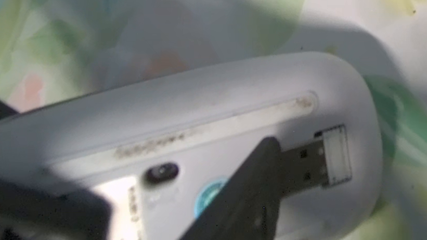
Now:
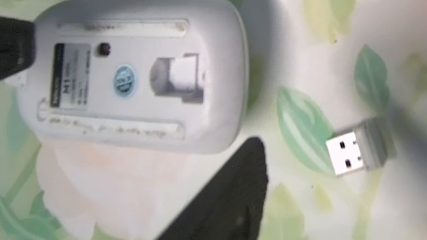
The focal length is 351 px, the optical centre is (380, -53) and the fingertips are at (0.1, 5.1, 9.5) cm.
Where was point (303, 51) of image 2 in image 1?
[380, 31]
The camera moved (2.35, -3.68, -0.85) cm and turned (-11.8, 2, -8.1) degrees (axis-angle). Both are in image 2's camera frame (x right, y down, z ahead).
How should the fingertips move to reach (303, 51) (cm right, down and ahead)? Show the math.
Same point in image 1: (380, 31)
Lens distortion: small
Corrected for the turn = (380, 31) rotated by (11.8, -2, 8.1) degrees = (361, -44)
Shift in y = -44 - 51 = -95 px
Pixels from centre = -44 - (-53) = 9 px
Depth = (focal length * move down - pixels from centre * move ahead) / shift = (351 * (-3.68) - 9 * (-0.85)) / (-95) = (-1291.68 - (-7.65)) / (-95) = -1284.03 / (-95) = 13.5 cm
Right of the camera ~ -3.0 cm
Down from the camera ~ 3.8 cm
Offset = (right, down, depth) - fingertips = (-3.0, 3.8, 13.5) - (0.1, 5.1, 9.5) = (-3.1, -1.3, 4.0) cm
Would the fingertips close on that exact spot? no
